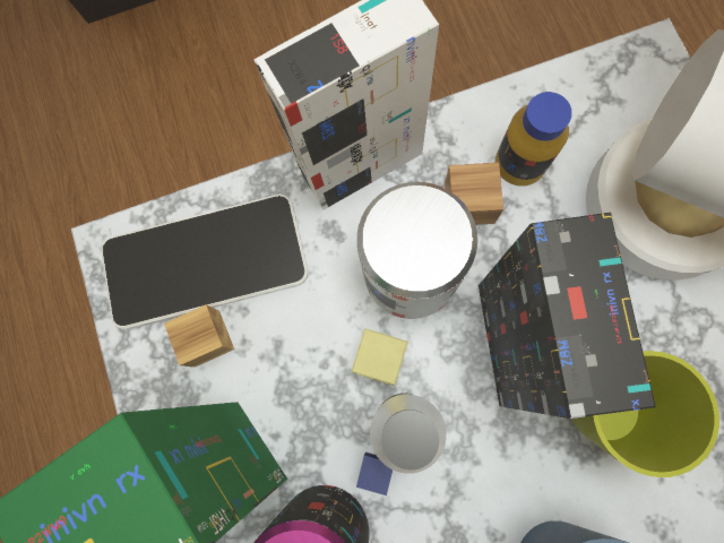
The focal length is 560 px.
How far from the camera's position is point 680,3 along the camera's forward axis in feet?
4.453

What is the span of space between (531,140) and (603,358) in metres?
0.186

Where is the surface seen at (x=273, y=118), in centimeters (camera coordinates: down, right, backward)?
(-36.9, -21.3, -135.2)

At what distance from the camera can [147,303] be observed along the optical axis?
446 mm

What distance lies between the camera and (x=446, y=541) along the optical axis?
0.407 meters

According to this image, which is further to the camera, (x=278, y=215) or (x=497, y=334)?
(x=278, y=215)

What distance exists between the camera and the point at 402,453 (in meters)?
0.291

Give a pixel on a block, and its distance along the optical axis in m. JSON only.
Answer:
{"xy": [198, 336], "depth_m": 0.413}

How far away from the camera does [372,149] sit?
40.4 cm

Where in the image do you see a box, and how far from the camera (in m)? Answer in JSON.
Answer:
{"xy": [565, 322], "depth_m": 0.264}

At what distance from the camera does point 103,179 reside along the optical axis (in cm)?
134.3

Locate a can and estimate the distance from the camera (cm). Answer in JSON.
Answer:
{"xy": [415, 248], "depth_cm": 33.9}

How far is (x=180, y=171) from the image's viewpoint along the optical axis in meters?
1.337

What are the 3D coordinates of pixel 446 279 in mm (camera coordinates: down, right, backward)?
(5, 50, -334)

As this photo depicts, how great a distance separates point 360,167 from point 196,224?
0.143 metres

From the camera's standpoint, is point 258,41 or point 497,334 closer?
point 497,334

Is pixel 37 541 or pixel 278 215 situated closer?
pixel 37 541

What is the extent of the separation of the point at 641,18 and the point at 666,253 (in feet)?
3.968

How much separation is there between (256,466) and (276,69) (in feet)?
0.812

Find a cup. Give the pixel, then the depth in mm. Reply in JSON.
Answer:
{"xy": [664, 427], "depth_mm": 380}

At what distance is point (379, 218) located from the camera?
13.54 inches
